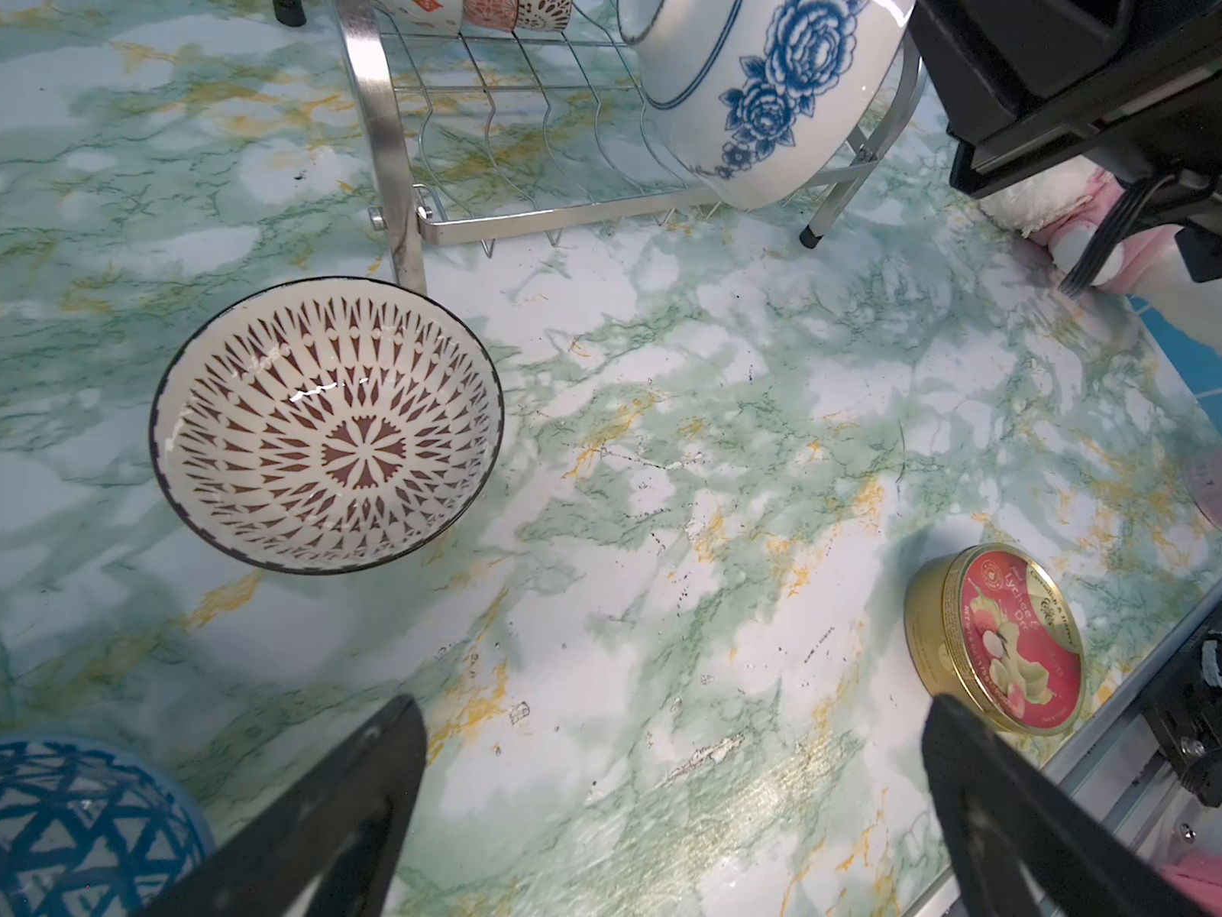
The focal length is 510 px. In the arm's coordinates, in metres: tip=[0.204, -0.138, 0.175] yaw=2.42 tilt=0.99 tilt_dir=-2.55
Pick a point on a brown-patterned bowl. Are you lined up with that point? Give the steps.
Brown-patterned bowl: pixel (327, 409)
Going straight down, the gripper lands at: (533, 715)
Offset right in the image ≈ -0.108 m
Offset up in the image ≈ 0.117 m
Image right, in the arm's axes = (cos(yaw), sin(yaw)) = (cos(2.42), sin(2.42)) = (-0.751, 0.661)
Image up, in the arm's axes = (-sin(yaw), cos(yaw)) = (-0.661, -0.751)
Move = offset right * image right + offset up * image up = -0.108 * (-0.751, 0.661) + 0.117 * (-0.661, -0.751) = (0.004, -0.159) m
Goal = tip + move = (0.204, -0.138) + (0.004, -0.159) = (0.208, -0.297) m
Distance to move = sqrt(0.004^2 + (-0.159)^2) = 0.159 m
Lined up (within 0.02 m)? 0.159 >= 0.02, so no
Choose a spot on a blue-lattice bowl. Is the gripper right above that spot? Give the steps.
Blue-lattice bowl: pixel (102, 810)
Going straight down, the gripper lands at: (533, 715)
Offset right in the image ≈ -0.134 m
Offset up in the image ≈ -0.023 m
Image right, in the arm's axes = (cos(yaw), sin(yaw)) = (cos(2.42), sin(2.42)) = (-0.751, 0.661)
Image up, in the arm's axes = (-sin(yaw), cos(yaw)) = (-0.661, -0.751)
Move = offset right * image right + offset up * image up = -0.134 * (-0.751, 0.661) + (-0.023) * (-0.661, -0.751) = (0.116, -0.071) m
Goal = tip + move = (0.204, -0.138) + (0.116, -0.071) = (0.320, -0.209) m
Distance to move = sqrt(0.116^2 + (-0.071)^2) = 0.136 m
Lined up (within 0.02 m)? 0.136 >= 0.02, so no
